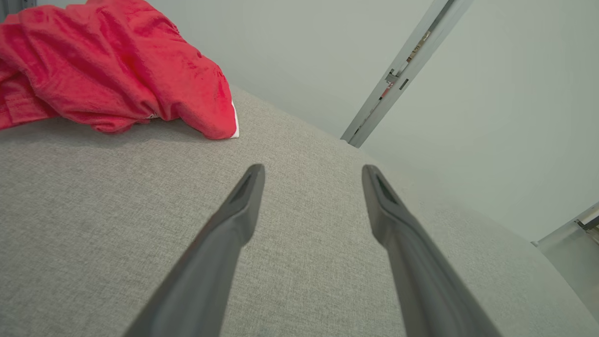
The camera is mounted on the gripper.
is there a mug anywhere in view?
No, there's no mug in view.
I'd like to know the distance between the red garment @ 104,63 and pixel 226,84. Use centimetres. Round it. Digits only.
17
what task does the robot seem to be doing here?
It looks like it's handling a piece of red cloth, maybe to pick it up or fold it, though the exact task isn't clear.
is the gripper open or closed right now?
It's open, with a clear gap between the two fingers.
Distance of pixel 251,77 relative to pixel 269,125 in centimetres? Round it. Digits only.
39
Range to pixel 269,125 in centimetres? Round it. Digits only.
37
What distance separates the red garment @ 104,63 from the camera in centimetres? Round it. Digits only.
19
